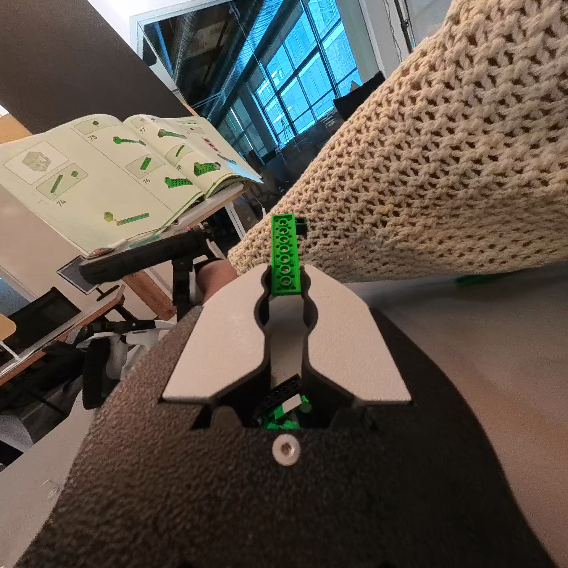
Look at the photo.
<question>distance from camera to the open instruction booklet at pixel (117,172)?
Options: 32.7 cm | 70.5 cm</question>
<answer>32.7 cm</answer>
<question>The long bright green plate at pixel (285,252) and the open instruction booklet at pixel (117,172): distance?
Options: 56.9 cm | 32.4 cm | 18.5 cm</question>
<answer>32.4 cm</answer>
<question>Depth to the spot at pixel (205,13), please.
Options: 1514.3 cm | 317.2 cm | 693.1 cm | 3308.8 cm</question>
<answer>317.2 cm</answer>
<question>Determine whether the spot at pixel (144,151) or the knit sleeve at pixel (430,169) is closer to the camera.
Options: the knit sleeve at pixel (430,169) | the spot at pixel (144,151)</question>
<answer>the knit sleeve at pixel (430,169)</answer>
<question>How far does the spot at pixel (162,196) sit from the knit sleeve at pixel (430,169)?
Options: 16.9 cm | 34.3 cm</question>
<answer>34.3 cm</answer>
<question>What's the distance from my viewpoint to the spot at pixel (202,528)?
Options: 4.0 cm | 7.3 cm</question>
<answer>4.0 cm</answer>
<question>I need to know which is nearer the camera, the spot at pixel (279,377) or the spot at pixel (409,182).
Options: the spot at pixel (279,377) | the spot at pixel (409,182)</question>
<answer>the spot at pixel (409,182)</answer>
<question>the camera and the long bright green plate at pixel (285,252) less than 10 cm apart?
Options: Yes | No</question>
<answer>No</answer>
